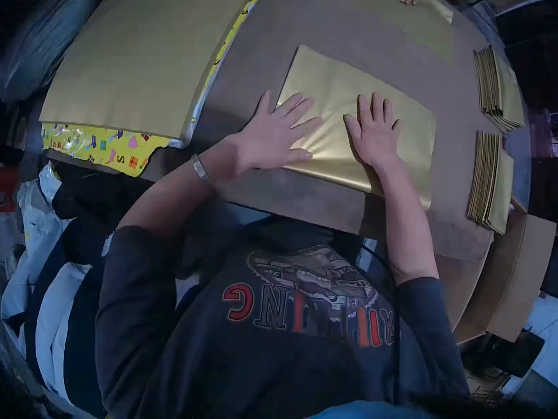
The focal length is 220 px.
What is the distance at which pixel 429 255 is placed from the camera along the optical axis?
0.887 ft

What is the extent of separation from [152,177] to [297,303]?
0.320 m

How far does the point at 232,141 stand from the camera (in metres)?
0.283

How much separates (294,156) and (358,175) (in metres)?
0.120

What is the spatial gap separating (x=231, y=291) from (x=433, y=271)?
29.7 centimetres

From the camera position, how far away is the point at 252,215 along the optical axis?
1.438 feet

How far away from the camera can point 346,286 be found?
22.1cm

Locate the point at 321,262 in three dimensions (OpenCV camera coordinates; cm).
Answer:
(5.9, 7.5, 29.0)

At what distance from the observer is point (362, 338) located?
6.57 inches

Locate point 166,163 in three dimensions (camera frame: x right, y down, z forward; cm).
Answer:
(-20.0, -8.1, 33.7)

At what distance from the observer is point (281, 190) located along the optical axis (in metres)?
0.370

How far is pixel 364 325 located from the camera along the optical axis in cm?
17.8

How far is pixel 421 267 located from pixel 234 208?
364 millimetres

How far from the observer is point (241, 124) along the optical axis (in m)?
0.334

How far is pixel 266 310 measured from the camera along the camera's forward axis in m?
0.176

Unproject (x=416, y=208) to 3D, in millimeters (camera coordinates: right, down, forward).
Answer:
(221, -2, 294)
